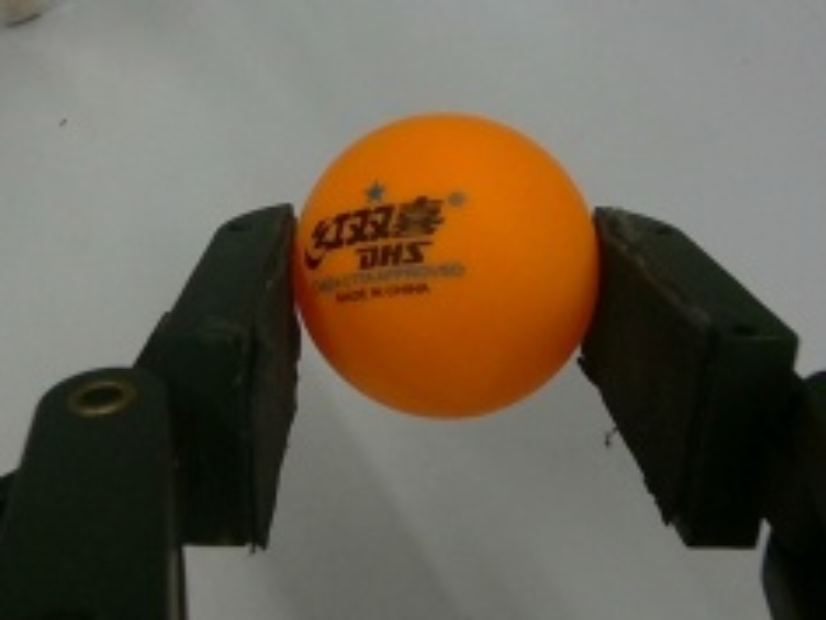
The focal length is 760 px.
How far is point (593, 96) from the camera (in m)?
0.211
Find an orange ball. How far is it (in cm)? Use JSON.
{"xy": [446, 250], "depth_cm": 6.9}
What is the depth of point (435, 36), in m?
0.217
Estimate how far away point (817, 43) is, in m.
0.227
